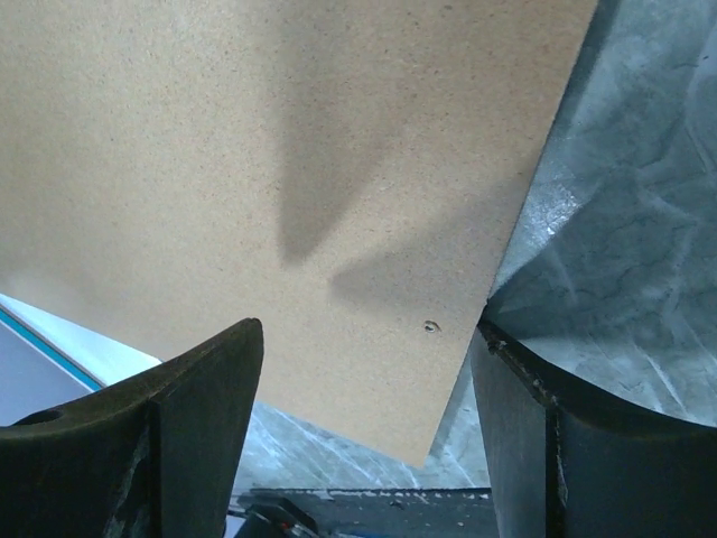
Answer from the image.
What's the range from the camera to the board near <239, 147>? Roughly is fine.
It's 13 centimetres away.
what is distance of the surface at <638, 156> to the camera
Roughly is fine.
The camera is 9 centimetres from the surface at <638, 156>.
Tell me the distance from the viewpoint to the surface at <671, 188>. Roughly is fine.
Close to 9 centimetres.
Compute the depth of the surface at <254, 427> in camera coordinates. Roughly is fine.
Its depth is about 38 centimetres.
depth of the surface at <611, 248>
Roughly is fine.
Close to 10 centimetres.
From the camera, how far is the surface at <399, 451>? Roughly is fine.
It's 24 centimetres away.
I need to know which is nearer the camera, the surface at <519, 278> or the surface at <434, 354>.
Pretty sure it's the surface at <519, 278>.
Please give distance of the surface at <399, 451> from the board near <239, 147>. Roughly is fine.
Straight line: 17 centimetres.
